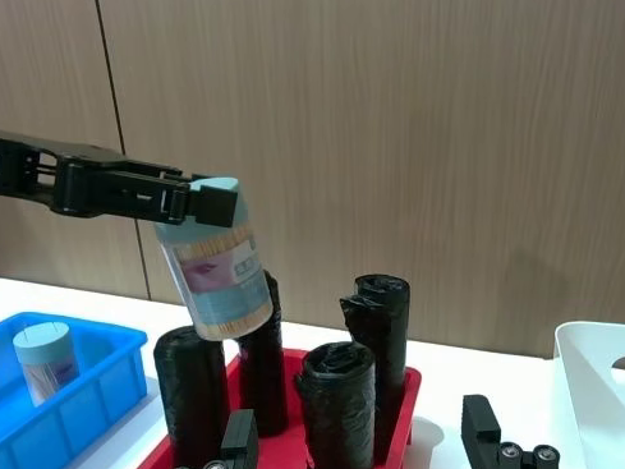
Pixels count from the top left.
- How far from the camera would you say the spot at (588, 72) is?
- Approx. 0.477 metres
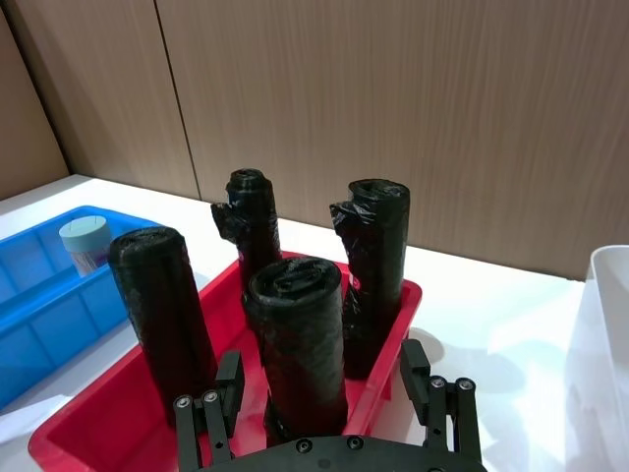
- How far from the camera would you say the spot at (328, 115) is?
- Approx. 0.491 metres
